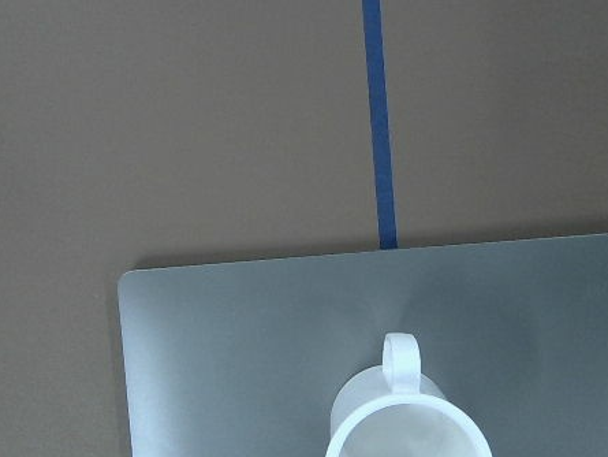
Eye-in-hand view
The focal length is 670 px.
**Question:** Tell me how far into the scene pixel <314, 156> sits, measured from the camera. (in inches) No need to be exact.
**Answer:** 15

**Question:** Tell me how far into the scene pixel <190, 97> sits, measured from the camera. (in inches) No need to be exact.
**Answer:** 15

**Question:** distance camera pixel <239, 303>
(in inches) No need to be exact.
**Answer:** 15

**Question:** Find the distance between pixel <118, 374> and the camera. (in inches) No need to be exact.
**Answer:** 15

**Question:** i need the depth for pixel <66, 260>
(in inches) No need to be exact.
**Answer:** 15

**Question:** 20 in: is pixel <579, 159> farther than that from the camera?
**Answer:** No.

